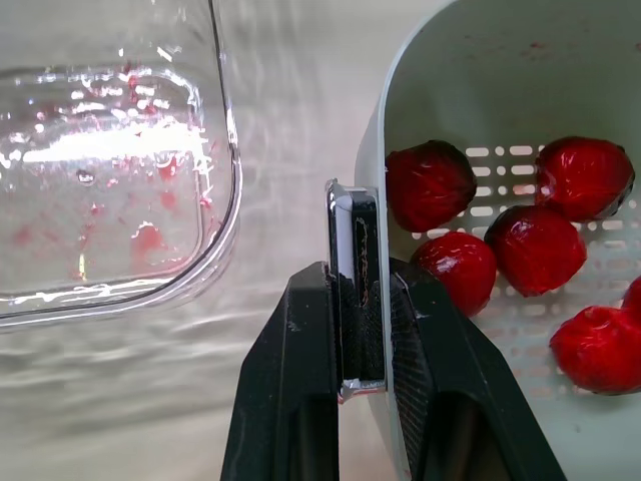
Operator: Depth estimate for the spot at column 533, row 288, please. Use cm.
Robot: ~13 cm
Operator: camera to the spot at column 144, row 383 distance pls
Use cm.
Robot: ~16 cm
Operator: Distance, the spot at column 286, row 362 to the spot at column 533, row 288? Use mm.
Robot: ~99 mm
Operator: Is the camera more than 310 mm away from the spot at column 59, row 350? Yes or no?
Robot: No
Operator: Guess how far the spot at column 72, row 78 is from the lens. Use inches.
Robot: ~7 in
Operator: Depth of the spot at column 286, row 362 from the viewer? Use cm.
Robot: ~6 cm
